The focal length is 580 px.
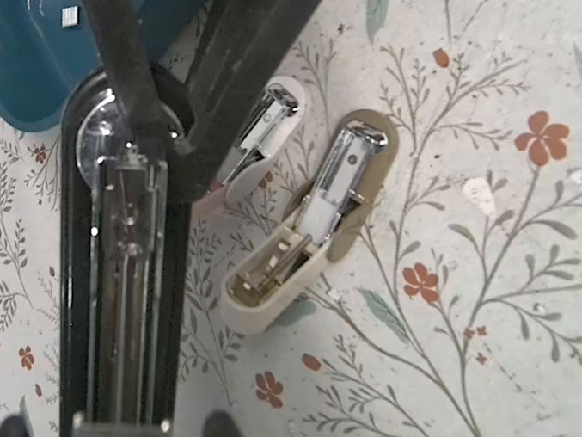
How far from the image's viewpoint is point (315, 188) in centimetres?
28.9

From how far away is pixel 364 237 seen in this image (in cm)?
30.2

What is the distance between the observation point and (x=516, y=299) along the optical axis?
278 millimetres

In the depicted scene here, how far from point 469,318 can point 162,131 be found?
0.185 metres

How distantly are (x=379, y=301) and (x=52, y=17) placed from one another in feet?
0.893

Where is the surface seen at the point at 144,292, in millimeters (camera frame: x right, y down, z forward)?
(-36, 17, 143)

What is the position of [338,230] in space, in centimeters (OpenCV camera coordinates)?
(1.8, 0.3, 28.7)

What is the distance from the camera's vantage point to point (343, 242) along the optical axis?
0.960 ft

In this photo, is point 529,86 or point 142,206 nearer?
point 142,206

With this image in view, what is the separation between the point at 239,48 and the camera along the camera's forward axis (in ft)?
0.444

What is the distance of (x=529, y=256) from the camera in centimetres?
27.4

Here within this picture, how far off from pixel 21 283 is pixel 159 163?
0.326m

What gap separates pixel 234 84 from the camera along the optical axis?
13.9 centimetres

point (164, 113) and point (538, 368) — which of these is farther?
point (538, 368)

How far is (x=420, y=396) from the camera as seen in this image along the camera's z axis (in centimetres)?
29.9

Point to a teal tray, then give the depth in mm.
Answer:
[1,27], 358 mm

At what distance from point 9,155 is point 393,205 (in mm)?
288
